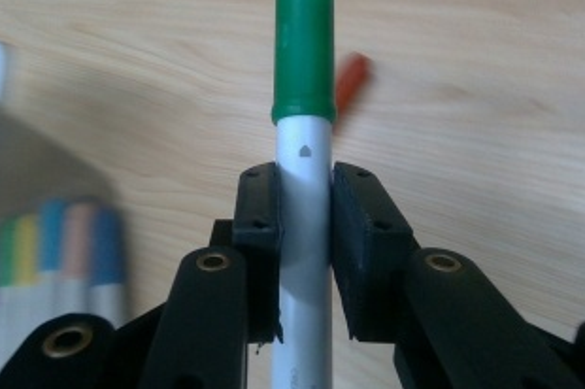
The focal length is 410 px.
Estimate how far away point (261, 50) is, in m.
0.26
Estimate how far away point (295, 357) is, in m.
0.09
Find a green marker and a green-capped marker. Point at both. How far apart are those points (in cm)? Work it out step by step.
Green marker: pixel (304, 110), depth ≈ 10.3 cm
Green-capped marker: pixel (304, 0), depth ≈ 10.7 cm
Difference across the image ≈ 2.9 cm
Depth difference = 10.7 − 10.3 = 0.4 cm
Distance = √(difference across the image² + depth difference²) = √(2.9² + 0.4²) = 2.9 cm
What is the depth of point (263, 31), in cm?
26.8
